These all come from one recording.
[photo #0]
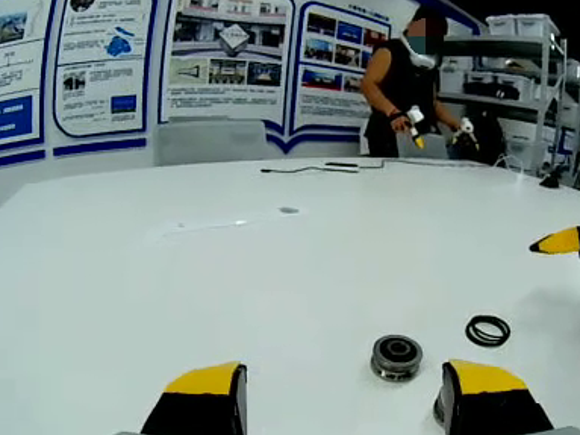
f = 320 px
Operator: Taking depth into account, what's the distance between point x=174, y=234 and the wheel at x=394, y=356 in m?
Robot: 0.39 meters
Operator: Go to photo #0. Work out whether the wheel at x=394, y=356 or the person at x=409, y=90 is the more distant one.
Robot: the person
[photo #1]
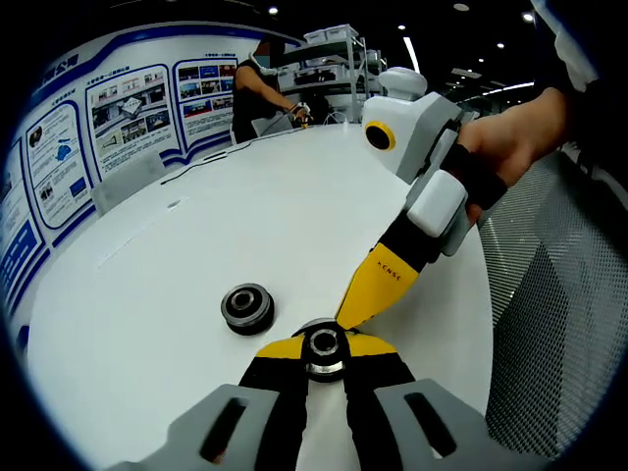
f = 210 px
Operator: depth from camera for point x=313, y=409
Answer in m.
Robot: 0.10 meters
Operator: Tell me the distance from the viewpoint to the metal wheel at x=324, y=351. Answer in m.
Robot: 0.11 meters
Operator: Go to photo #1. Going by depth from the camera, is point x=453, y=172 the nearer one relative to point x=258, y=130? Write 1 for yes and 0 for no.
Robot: 1
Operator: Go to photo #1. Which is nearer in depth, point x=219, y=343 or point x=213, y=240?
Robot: point x=219, y=343
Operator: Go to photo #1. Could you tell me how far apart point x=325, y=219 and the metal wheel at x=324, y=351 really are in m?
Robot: 0.19 meters
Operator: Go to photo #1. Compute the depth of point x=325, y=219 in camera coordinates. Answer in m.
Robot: 0.27 meters
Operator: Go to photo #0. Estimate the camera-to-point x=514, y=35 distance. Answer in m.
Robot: 1.81 meters
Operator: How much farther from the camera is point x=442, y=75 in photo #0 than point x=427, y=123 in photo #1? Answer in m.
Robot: 2.39 meters
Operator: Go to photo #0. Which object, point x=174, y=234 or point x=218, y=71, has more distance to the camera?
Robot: point x=218, y=71
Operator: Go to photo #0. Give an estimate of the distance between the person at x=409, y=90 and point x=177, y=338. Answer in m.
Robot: 1.62 meters
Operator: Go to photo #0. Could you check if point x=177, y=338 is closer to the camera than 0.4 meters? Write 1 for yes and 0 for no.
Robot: 1
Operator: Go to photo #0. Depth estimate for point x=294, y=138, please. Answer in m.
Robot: 2.50 meters
